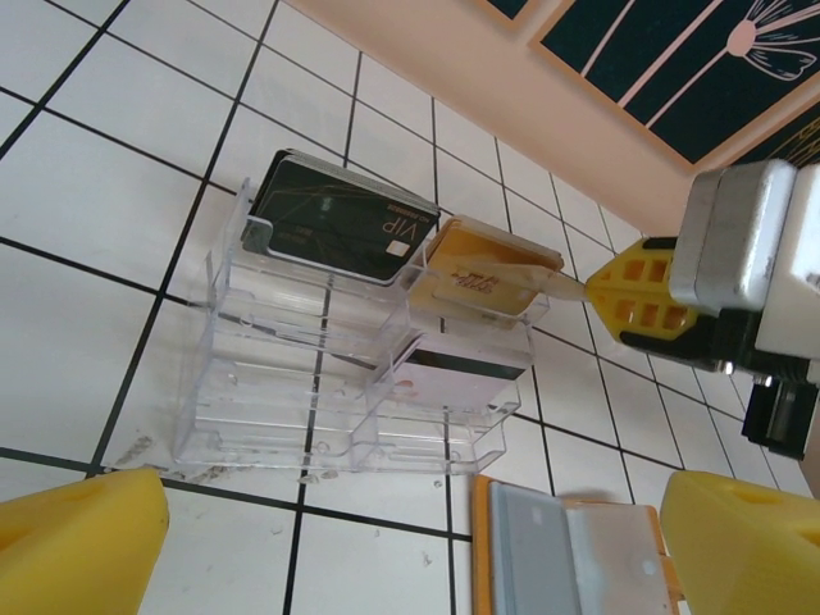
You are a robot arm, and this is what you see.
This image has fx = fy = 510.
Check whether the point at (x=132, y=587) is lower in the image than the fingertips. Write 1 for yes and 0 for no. 1.
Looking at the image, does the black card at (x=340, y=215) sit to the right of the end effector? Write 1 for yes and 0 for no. 0
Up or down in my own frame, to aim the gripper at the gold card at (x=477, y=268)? In the end effector's frame, the vertical direction toward the gold card at (x=477, y=268) is down.
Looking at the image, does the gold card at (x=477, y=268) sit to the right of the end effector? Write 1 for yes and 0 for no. 1
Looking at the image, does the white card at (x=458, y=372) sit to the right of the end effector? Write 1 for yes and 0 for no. 1
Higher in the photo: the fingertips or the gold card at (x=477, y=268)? In the photo, the gold card at (x=477, y=268) appears higher than the fingertips.
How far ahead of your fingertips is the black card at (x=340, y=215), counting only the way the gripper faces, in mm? 170 mm from the fingertips.
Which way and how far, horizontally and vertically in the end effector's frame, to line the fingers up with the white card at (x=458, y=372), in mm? Move the gripper 27 mm to the right and 94 mm down.
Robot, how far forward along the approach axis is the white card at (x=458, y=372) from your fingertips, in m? 0.184 m along the approach axis.
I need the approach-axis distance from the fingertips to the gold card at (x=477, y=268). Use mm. Still 203 mm.
